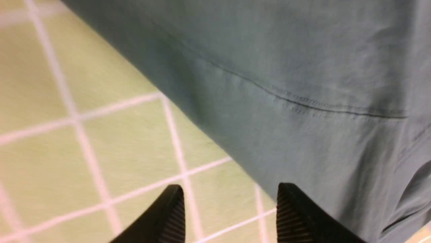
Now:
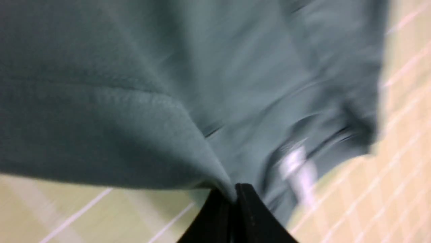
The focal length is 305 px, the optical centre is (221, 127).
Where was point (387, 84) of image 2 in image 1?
out of view
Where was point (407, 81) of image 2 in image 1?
out of view
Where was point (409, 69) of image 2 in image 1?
out of view
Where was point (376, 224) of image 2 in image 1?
out of view
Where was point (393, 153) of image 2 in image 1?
out of view
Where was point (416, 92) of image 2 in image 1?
out of view
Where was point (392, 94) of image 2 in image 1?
out of view
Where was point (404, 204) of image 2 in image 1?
out of view
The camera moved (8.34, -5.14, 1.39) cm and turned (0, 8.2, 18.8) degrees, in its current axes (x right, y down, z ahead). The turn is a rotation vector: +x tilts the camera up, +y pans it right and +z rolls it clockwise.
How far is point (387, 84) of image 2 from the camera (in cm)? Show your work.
In image 1: out of view, so can't triangulate
Depth ≈ 32.9 cm
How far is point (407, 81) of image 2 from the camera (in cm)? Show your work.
In image 1: out of view, so can't triangulate
Depth ≈ 35.4 cm
